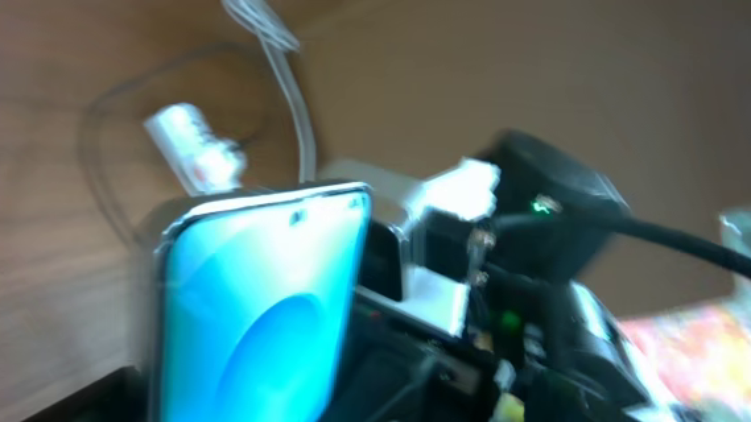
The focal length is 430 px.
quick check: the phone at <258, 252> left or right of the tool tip left
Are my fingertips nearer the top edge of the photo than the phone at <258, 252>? no
